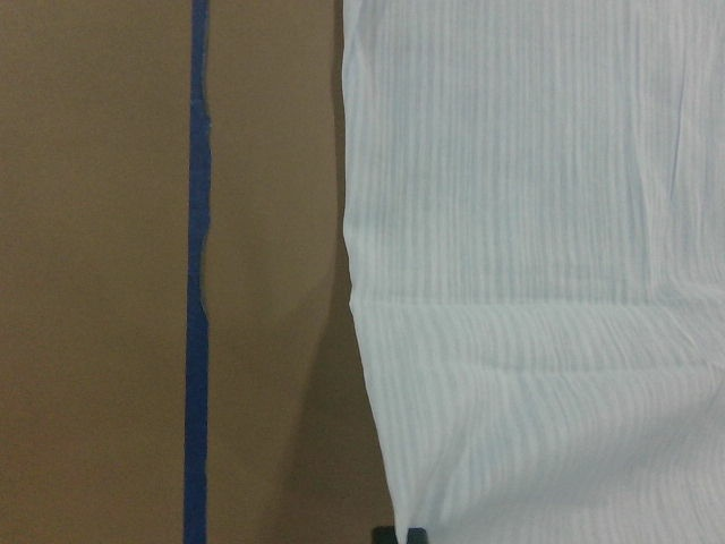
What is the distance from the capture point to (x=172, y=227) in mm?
243

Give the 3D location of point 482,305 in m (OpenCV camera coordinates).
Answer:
(0.057, 0.014, 0.251)

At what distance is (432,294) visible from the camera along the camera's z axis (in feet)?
0.818

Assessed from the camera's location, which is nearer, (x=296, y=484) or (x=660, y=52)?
(x=296, y=484)

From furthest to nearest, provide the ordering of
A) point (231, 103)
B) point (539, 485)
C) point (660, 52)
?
point (660, 52) > point (231, 103) > point (539, 485)

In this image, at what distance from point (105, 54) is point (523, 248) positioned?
21.9cm

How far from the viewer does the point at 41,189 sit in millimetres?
238

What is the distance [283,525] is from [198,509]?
3.8 cm

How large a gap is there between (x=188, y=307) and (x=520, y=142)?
7.03 inches

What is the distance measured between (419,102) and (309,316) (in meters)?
0.117

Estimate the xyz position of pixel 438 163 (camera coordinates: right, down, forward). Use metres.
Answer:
(0.037, -0.054, 0.256)

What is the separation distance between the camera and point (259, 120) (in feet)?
0.824

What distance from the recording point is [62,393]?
9.12 inches

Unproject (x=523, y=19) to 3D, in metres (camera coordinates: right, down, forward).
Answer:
(0.082, -0.129, 0.267)

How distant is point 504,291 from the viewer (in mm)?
254

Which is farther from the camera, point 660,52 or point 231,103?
point 660,52

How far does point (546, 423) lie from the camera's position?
23.3 centimetres

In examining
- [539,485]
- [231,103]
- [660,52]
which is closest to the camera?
[539,485]

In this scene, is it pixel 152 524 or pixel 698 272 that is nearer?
pixel 152 524

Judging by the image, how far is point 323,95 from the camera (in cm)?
25.5

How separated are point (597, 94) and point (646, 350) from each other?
0.428 feet

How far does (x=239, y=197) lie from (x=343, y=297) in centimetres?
6.8

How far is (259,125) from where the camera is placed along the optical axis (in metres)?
0.251
